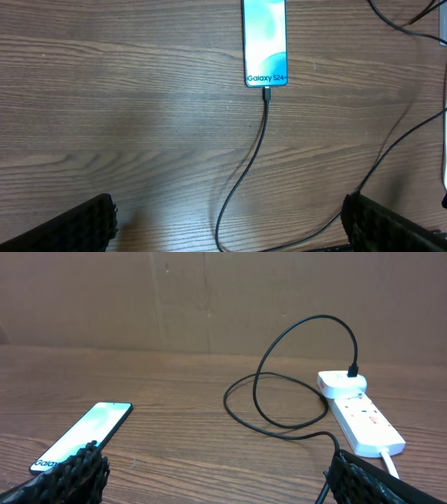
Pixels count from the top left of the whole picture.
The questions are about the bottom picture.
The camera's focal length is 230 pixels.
depth order the socket at (363, 416) vs pixel (175, 329) - farther: pixel (175, 329)
the brown cardboard wall at (209, 301) depth from viewpoint: 58.1 cm
estimated depth of pixel (162, 294): 60.0 cm
farther target (pixel (46, 416), pixel (22, 486)): pixel (46, 416)
estimated depth of pixel (304, 466): 29.7 cm
pixel (175, 338) depth from viewpoint: 65.0 cm
straight-line distance the socket at (363, 416) to the brown cardboard wall at (209, 301): 42.7 cm
pixel (439, 339) depth value: 50.9 cm
